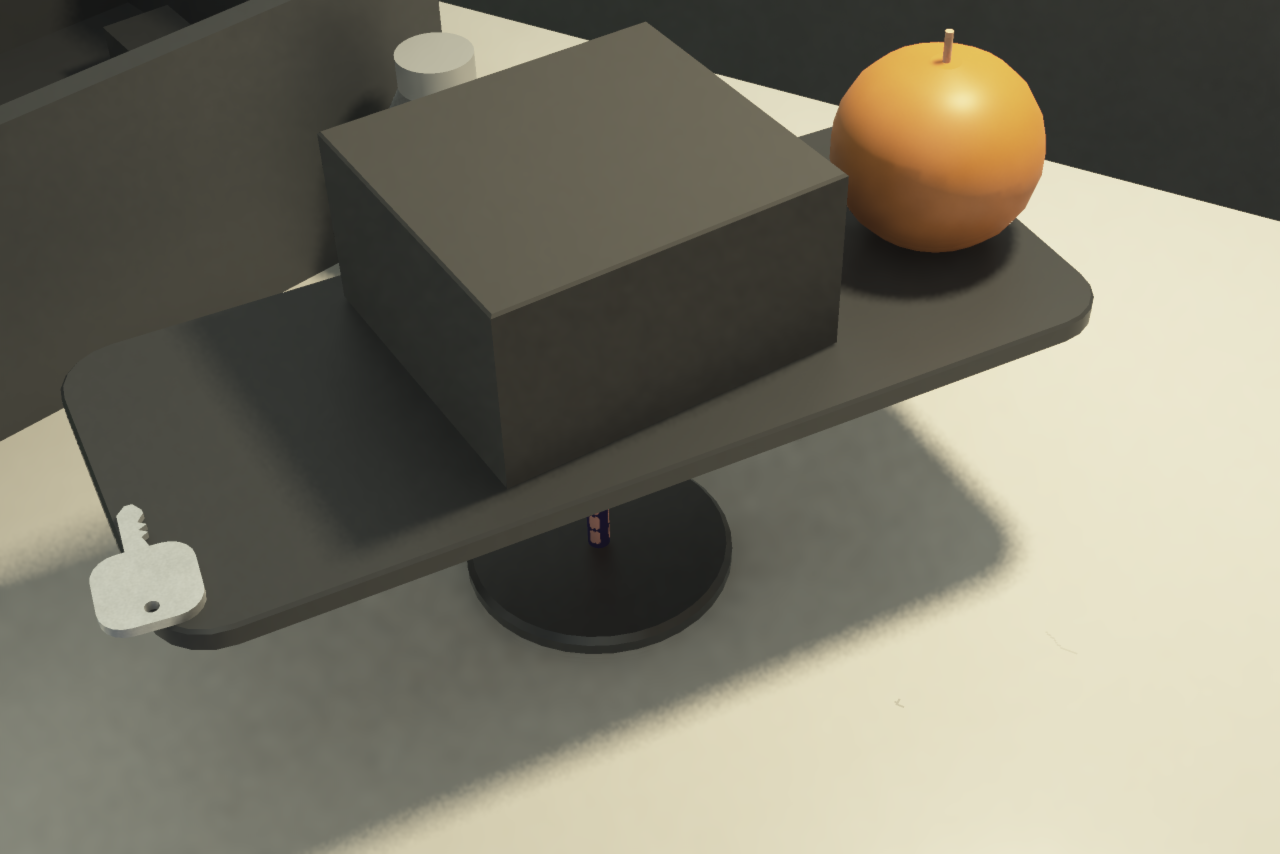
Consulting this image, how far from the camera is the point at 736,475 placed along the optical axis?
24.46 inches

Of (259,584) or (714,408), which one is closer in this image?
(259,584)

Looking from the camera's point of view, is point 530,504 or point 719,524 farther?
point 719,524

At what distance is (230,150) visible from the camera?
2.138 feet

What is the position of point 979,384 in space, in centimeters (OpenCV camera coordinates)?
(12.7, -1.6, 65.5)

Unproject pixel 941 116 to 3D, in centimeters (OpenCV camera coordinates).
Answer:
(8.8, -9.1, 51.2)

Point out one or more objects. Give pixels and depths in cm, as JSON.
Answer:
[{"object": "box", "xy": [584, 245], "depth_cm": 45.8}]

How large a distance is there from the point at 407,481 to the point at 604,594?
110 millimetres

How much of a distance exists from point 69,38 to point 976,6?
56.9 centimetres

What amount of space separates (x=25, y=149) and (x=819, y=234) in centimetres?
28.0

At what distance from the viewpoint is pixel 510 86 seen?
1.698 ft

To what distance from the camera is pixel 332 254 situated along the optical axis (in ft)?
2.344

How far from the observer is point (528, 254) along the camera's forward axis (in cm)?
45.6

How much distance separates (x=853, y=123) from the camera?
20.76 inches

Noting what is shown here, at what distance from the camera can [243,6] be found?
635mm

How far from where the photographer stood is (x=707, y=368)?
49.5 centimetres

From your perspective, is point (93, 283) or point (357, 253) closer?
point (357, 253)

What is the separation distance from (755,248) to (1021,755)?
0.583 feet
